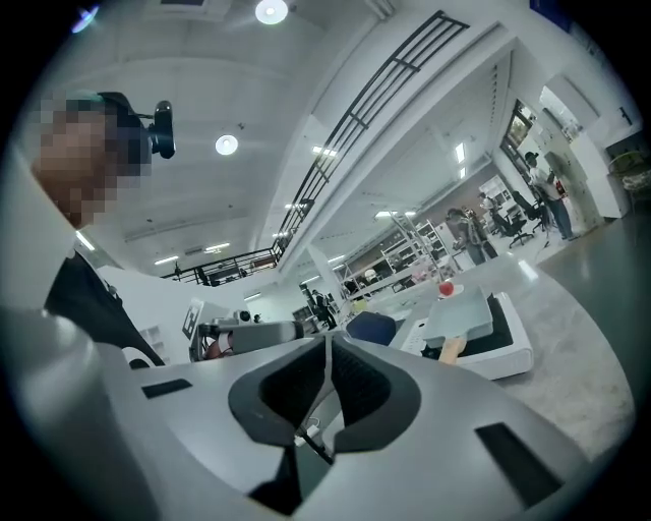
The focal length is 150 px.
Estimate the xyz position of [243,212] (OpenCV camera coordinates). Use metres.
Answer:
(-2.993, -1.691, 4.914)

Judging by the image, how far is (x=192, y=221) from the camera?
13.401 feet

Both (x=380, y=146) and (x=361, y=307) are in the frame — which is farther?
(x=361, y=307)

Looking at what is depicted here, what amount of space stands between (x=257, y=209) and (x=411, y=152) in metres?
4.93

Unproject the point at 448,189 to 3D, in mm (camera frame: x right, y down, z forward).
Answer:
(4323, -2525, 4411)

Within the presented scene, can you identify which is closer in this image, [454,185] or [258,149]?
[258,149]

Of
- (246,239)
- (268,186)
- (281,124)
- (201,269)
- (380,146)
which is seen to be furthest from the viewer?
(246,239)

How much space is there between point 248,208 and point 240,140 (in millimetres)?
2389

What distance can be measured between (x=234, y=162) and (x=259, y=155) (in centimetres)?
69.7

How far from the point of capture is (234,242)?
611.1 cm

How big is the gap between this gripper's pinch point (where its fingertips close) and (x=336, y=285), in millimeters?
3111

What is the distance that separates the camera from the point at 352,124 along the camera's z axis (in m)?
1.99

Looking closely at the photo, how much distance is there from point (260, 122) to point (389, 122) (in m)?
2.88

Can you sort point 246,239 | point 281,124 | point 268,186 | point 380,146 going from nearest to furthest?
point 380,146
point 281,124
point 268,186
point 246,239

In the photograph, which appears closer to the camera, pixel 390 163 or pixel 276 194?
pixel 390 163

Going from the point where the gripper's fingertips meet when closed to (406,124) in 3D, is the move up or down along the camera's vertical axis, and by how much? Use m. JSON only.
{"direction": "up", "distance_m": 1.676}

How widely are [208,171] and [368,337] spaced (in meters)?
4.91

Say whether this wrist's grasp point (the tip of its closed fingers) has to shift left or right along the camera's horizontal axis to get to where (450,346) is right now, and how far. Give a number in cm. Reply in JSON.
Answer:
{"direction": "right", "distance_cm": 21.0}

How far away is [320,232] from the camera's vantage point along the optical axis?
10.498 ft

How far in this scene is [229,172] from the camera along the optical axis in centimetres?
341.1

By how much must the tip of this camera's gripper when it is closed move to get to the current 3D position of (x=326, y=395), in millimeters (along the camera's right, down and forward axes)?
(-4, 677, 561)

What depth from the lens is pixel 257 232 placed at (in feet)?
19.86

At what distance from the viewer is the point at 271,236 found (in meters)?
6.30

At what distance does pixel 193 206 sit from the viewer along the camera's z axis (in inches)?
144.41

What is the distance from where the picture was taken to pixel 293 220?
4023mm

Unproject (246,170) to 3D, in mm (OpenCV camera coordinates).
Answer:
(-2244, -2468, 3594)

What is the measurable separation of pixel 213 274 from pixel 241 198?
2511mm
